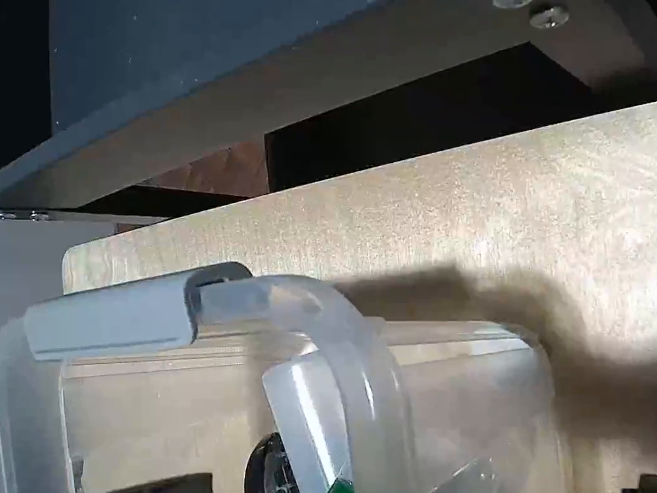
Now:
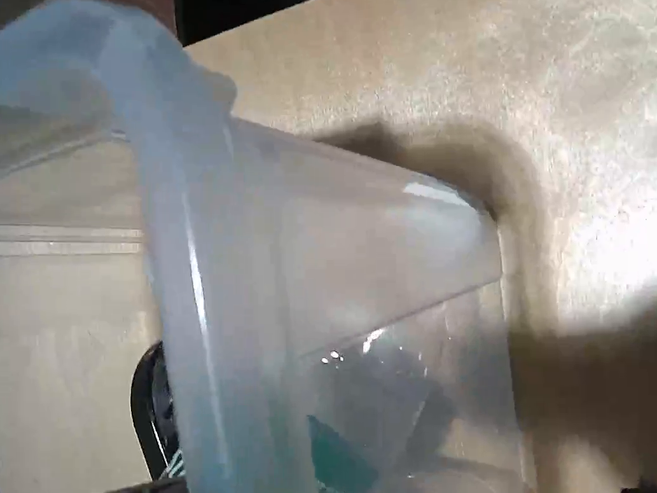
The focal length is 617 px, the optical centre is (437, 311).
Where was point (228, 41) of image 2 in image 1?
[323, 190]
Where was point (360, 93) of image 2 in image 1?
[437, 240]
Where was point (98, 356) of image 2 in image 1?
[212, 445]
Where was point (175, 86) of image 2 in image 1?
[364, 346]
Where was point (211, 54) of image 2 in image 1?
[310, 196]
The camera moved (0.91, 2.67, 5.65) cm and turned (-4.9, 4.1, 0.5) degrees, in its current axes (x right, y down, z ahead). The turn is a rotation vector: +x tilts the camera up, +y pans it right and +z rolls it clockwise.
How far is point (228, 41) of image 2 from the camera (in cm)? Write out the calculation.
In image 1: (323, 190)
Lens distortion: too large to triangulate
Estimated depth ≈ 27.6 cm
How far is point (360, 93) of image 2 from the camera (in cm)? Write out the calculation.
In image 1: (437, 240)
Lens distortion: small
With the camera's turn undone = (437, 240) rotated by (4.9, -4.1, -0.5) degrees = (392, 186)
Shift in y = 186 - 93 = 93 px
Pixels from centre = 186 - 311 = -125 px
Depth = (focal length × move down - pixels from centre × move ahead) / shift = (617 × 2.67 - (-125) × 5.65) / 93 = (1647.39 - (-706.25)) / 93 = 2353.64 / 93 = 25.3 cm
